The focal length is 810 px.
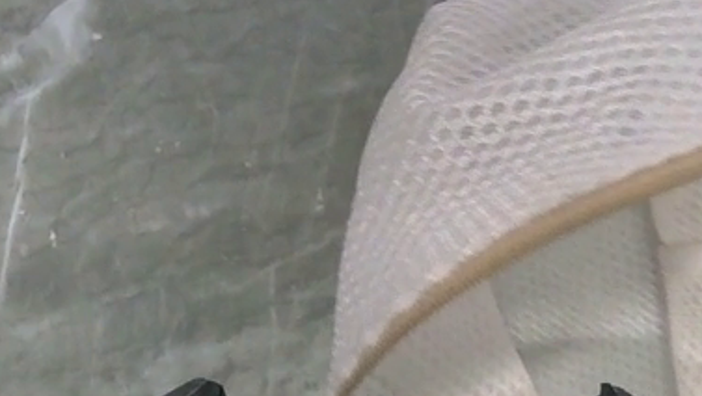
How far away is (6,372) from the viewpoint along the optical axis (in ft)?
0.751

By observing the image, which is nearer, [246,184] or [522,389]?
[522,389]

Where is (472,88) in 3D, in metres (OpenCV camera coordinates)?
(0.028, -0.024, 0.184)

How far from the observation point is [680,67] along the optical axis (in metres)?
0.172

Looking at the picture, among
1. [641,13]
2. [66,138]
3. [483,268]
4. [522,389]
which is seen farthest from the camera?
[66,138]

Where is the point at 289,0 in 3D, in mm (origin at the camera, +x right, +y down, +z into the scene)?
(-17, -58, 252)

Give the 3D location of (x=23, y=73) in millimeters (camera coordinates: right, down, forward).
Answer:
(-88, -33, 236)

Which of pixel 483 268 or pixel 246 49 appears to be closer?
pixel 483 268

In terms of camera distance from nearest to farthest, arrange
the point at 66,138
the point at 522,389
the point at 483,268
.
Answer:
the point at 483,268
the point at 522,389
the point at 66,138

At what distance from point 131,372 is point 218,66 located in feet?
0.304

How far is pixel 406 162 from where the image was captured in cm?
18.1

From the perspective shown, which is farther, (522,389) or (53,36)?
(53,36)

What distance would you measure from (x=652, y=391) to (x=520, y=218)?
0.131 metres

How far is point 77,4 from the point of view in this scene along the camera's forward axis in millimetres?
240

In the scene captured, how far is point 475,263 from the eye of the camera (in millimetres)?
158

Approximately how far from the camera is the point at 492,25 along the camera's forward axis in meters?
0.217

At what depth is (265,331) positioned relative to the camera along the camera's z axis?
0.244 metres

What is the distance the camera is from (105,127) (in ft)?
0.784

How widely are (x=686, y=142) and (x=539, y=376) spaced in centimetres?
11.3

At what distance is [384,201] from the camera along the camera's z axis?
0.591ft

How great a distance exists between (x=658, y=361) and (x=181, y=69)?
6.92 inches

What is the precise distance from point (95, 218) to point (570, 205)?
5.46 inches

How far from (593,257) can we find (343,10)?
0.363 feet
